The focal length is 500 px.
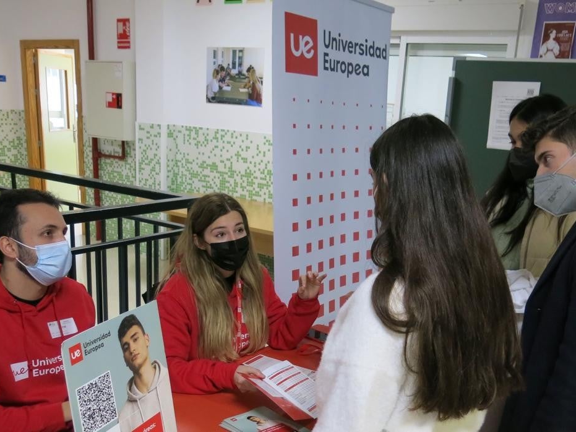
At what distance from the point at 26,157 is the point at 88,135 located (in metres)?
1.50

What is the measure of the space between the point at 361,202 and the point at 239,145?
2.71 meters

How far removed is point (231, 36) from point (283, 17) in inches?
124

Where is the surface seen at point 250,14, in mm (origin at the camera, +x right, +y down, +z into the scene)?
(-334, -1807, 4476)

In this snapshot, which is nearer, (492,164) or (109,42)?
(492,164)

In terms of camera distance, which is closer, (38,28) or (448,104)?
(448,104)

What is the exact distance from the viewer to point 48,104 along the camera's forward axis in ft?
22.2

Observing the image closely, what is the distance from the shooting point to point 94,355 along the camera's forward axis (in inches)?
41.3

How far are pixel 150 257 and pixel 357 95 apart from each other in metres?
1.29

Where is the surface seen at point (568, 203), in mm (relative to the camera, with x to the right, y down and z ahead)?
(810, -35, 1383)

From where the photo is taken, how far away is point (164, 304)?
1.60m

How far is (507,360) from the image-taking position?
1.04 meters

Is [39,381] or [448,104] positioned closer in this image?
[39,381]

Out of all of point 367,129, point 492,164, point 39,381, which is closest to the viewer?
point 39,381

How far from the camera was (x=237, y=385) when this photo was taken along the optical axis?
143 cm

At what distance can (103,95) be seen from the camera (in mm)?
5385

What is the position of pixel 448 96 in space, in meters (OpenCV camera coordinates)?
(0.98, -0.73, 2.96)

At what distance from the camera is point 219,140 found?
4.90 metres

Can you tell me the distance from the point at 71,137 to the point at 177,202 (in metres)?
5.62

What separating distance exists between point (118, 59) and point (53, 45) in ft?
3.69

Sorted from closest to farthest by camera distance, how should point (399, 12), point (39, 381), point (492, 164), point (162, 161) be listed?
point (39, 381), point (492, 164), point (399, 12), point (162, 161)

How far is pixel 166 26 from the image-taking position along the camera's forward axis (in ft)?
16.2

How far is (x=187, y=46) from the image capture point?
4959mm
